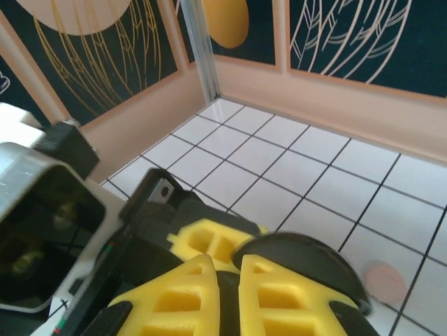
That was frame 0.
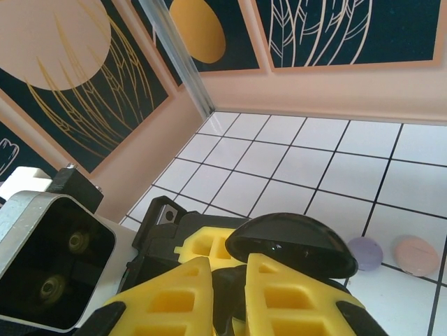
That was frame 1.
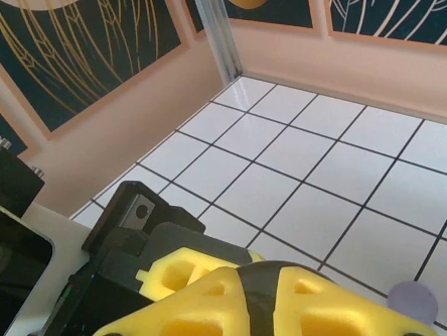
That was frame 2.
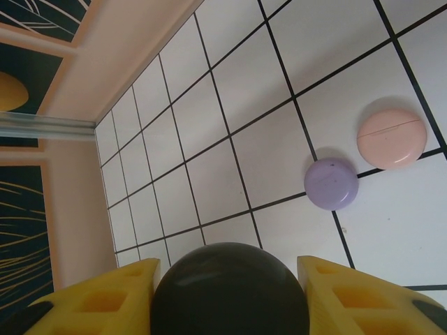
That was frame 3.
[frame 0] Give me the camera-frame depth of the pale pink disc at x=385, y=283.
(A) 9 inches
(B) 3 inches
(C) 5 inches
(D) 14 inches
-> D
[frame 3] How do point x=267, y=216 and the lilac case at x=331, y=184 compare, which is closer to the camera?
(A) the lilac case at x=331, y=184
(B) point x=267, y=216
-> A
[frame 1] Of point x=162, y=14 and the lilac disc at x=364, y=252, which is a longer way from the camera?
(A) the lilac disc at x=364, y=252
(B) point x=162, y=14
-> B
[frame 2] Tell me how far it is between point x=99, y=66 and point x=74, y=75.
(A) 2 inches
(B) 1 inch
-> A
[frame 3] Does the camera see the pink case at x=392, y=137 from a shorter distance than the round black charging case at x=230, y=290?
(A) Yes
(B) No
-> B
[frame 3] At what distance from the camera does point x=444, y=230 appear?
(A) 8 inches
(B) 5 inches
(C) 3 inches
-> A
